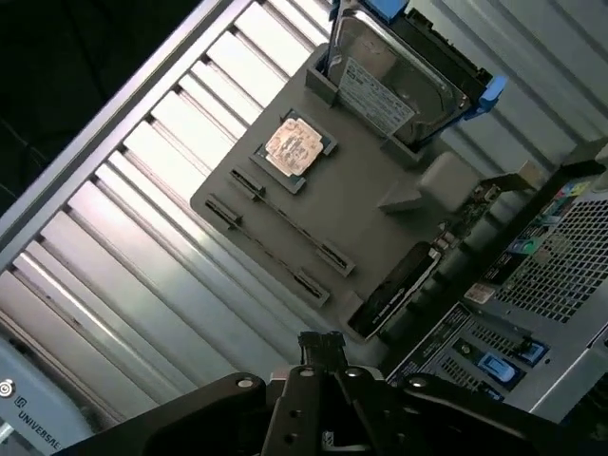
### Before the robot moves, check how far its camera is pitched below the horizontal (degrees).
approx. 89°

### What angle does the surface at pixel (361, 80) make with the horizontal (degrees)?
approx. 89°

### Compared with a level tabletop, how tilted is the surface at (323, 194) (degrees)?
approx. 1°

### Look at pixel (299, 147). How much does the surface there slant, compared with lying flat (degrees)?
approx. 1°

